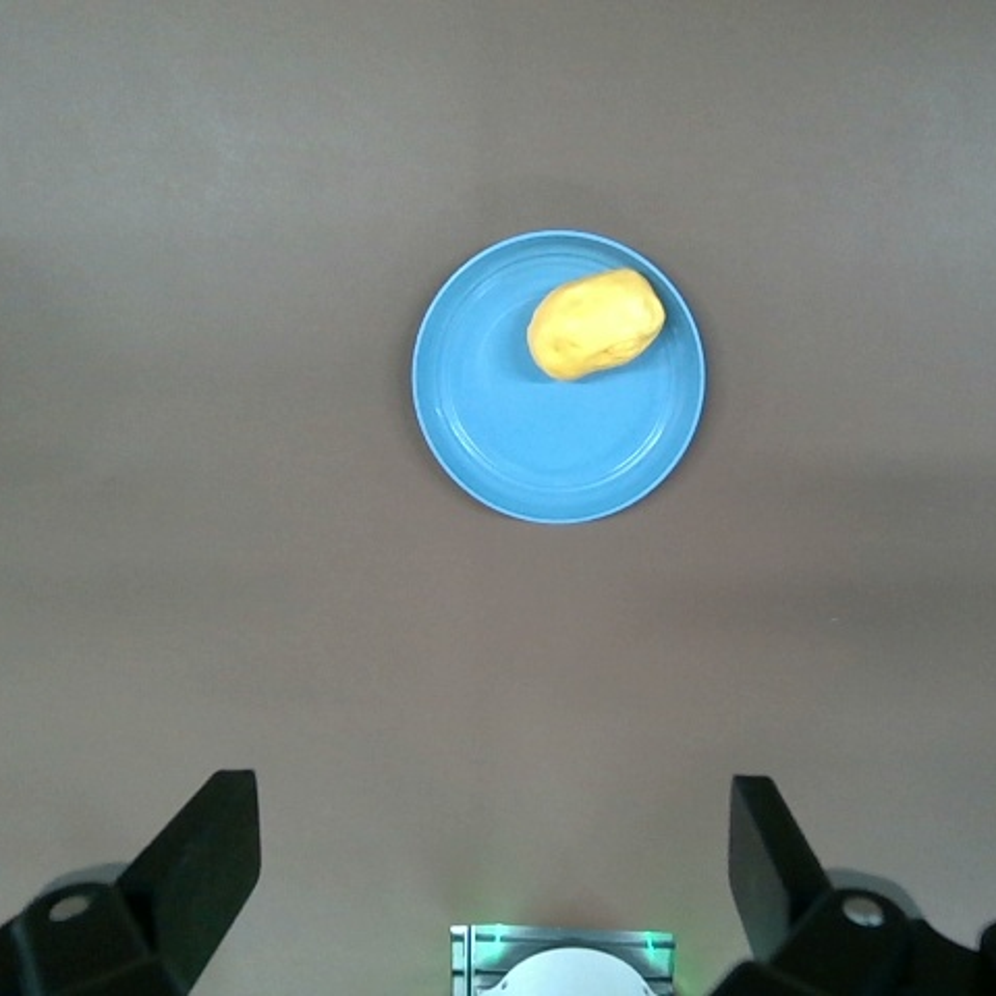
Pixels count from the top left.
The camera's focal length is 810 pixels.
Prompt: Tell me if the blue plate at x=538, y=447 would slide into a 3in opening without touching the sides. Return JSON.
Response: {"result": false}

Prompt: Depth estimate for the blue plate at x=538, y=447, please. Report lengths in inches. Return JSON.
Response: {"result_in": 22.4}

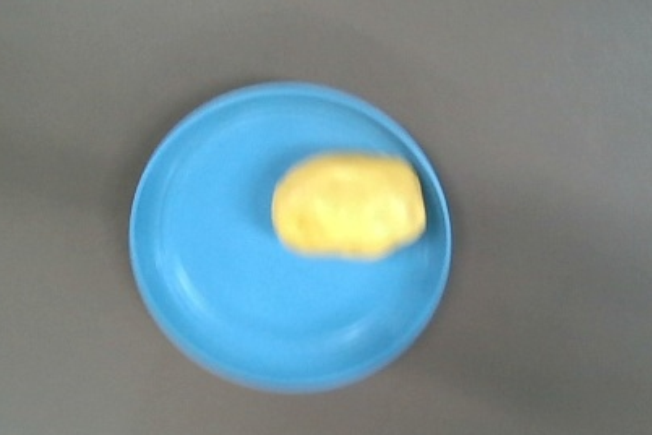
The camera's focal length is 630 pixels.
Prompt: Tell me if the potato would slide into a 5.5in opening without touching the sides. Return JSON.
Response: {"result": true}

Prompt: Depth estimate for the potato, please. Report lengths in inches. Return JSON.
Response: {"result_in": 13.7}

